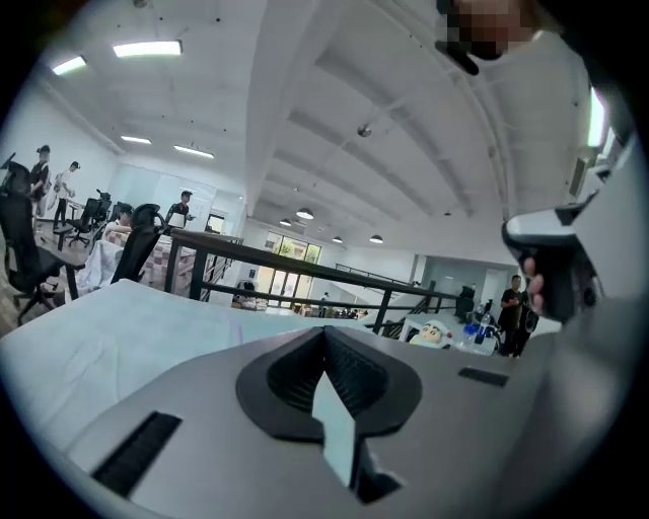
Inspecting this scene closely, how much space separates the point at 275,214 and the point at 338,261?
4.056 metres

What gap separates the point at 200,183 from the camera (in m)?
3.877

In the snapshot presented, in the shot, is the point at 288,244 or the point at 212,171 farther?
the point at 288,244

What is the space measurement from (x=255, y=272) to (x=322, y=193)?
16.320 ft

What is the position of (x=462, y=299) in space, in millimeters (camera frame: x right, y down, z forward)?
(2137, 668, 1825)

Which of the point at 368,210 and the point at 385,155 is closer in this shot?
the point at 385,155

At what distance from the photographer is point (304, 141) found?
3.335 m

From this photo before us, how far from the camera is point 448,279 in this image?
561.6 cm

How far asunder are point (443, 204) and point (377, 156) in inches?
117.14

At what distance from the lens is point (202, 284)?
68.8 cm

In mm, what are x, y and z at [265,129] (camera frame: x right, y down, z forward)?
(-622, -1351, 1285)

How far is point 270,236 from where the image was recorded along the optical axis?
6957 mm

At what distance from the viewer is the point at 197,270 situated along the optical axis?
66.7cm

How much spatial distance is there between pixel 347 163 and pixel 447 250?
4588mm

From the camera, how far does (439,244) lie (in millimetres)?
4929

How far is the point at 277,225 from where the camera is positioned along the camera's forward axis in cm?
708.1

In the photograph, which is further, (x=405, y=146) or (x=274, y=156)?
(x=274, y=156)
